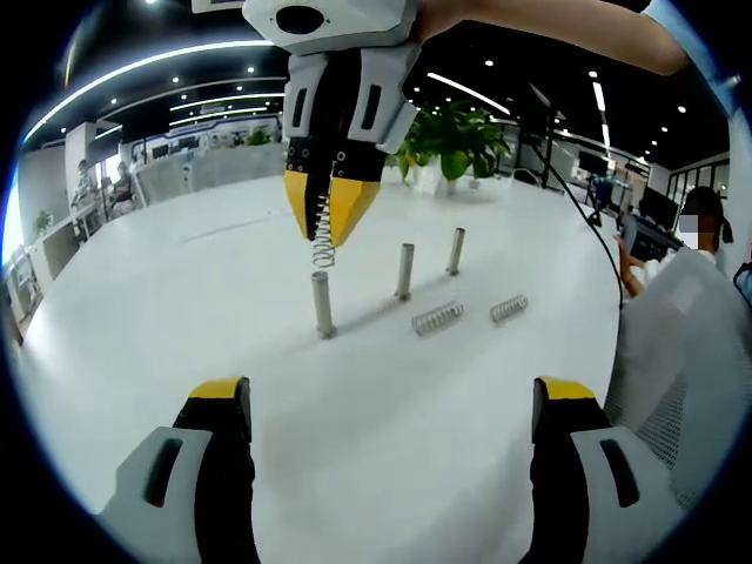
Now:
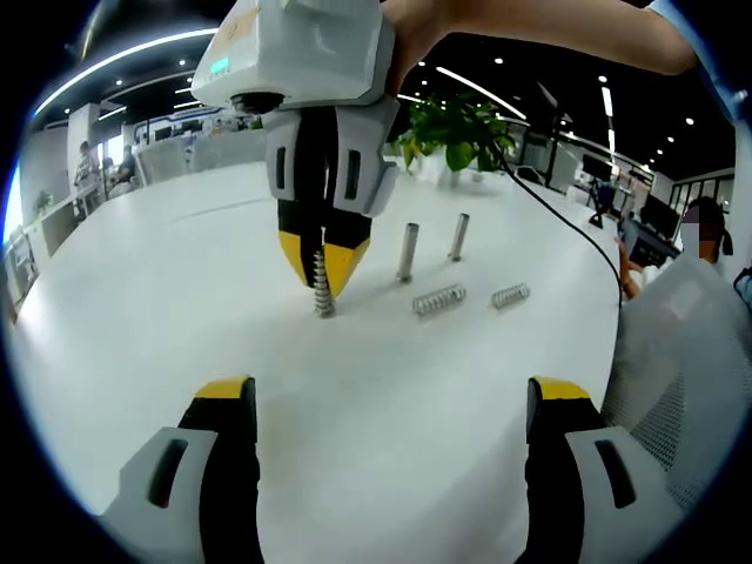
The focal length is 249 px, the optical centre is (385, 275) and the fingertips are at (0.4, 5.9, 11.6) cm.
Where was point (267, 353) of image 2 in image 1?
[267, 371]
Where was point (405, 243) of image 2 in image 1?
[402, 262]
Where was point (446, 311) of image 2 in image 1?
[444, 328]
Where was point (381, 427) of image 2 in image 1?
[382, 443]
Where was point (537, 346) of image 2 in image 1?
[537, 356]
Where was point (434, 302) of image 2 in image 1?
[432, 320]
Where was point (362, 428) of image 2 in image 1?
[363, 444]
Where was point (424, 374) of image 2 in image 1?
[424, 392]
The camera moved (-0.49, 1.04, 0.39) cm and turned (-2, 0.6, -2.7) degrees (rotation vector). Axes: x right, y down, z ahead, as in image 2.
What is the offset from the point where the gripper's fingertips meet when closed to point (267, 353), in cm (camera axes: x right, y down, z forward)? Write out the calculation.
Same point in image 1: (267, 371)
Lens distortion: too large to triangulate
Depth by eye ≈ 15.6 cm
Right of the camera ≈ -8.4 cm
Down from the camera ≈ 5.5 cm
From the fingertips = (right, down, depth) − fingertips = (-8.4, 5.5, 15.6) − (0.4, 5.9, 11.6) = (-8.8, -0.4, 4.0) cm
If I closed now, would that point be between the fingertips? no
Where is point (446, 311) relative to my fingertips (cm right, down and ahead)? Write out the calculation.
Same point in image 1: (444, 328)
Lens distortion: too large to triangulate
Depth by eye ≈ 21.9 cm
Right of the camera = (x − centre x) × depth ÷ focal length = (446 − 385) × 21.9 ÷ 249 = 5.4 cm
Down from the camera = (y − centre y) × depth ÷ focal length = (311 − 275) × 21.9 ÷ 249 = 3.2 cm
From the fingertips = (right, down, depth) − fingertips = (5.4, 3.2, 21.9) − (0.4, 5.9, 11.6) = (5.0, -2.7, 10.3) cm
If I closed now, would that point be between the fingertips? no
